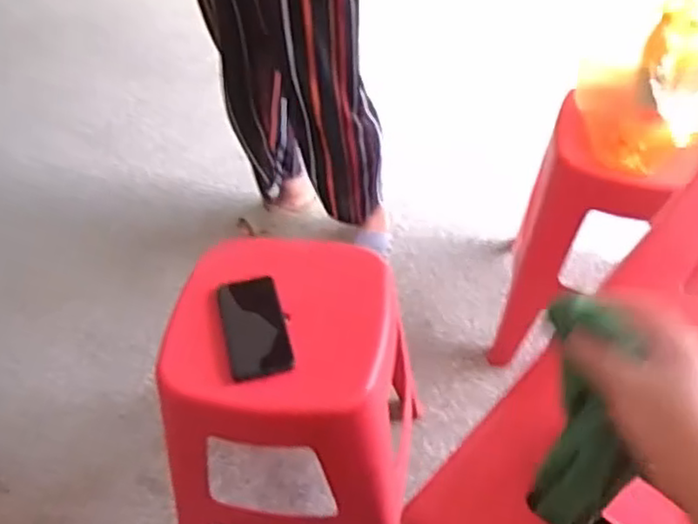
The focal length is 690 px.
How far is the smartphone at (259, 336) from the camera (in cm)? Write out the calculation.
Edge pixels: (245, 280), (264, 378)
Actual size across the line of sight ~ 12.8 cm
Apparent size = sqrt((264 - 245)**2 + (378 - 280)**2) = 100 px
Depth = focal length * actual size / apparent size = 690 * 12.8 / 100 = 88.3 cm
